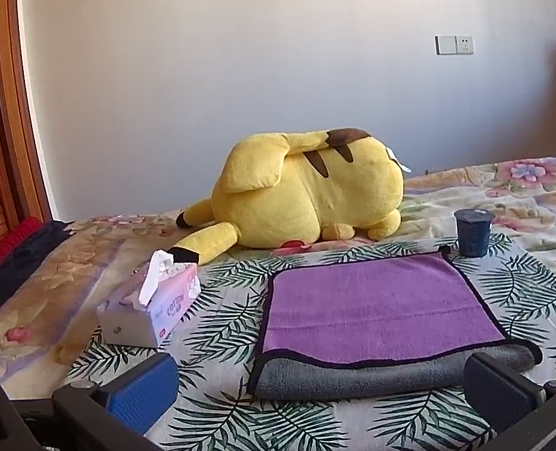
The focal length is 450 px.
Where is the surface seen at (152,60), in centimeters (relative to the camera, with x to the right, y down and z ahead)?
(-54.7, -70.8, 176.3)

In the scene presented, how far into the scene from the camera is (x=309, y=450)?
33.1 cm

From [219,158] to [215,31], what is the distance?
0.554 m

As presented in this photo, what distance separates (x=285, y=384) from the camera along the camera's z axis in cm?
40.5

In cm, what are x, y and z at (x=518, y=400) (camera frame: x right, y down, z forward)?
(5.9, 4.3, 9.2)

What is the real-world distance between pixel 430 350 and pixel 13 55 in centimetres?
203.1

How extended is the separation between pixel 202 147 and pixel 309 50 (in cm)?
61.0

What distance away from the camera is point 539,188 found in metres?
0.985

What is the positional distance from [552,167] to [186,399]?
3.639ft

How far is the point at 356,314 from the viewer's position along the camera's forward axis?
1.777ft

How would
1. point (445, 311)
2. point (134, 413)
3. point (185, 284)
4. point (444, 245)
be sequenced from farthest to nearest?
point (444, 245), point (185, 284), point (445, 311), point (134, 413)

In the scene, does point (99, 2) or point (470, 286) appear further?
point (99, 2)

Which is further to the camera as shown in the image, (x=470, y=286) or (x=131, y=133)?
(x=131, y=133)

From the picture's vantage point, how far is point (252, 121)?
1.840m

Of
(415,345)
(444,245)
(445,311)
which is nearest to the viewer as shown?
(415,345)

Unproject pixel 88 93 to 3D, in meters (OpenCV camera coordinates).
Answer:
(-0.857, -0.597, 1.807)

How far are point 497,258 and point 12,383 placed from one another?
741 millimetres

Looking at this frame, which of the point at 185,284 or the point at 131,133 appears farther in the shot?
the point at 131,133

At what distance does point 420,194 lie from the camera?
1.064 meters

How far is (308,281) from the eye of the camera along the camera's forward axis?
65.5 centimetres

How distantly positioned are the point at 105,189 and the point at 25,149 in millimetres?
434

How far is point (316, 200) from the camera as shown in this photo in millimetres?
856

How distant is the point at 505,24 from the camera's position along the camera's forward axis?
1626 millimetres
